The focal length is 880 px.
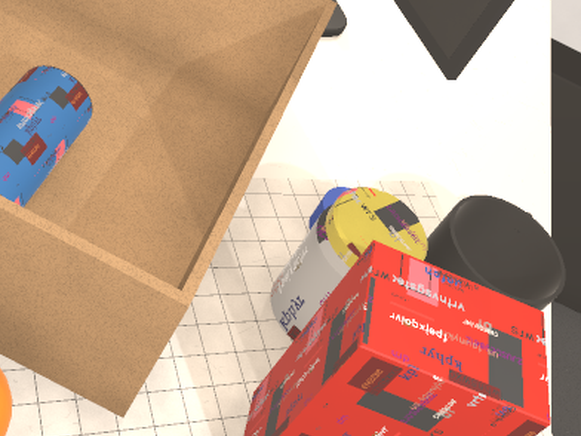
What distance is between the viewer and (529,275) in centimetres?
61.3

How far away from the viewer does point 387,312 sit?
405mm

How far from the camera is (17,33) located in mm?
647

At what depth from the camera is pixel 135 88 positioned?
662 mm

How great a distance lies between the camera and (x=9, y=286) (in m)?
0.45

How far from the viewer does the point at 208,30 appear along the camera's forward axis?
2.186 ft

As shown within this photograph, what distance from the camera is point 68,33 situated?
0.67 m

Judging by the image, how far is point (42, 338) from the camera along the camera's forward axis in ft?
1.55
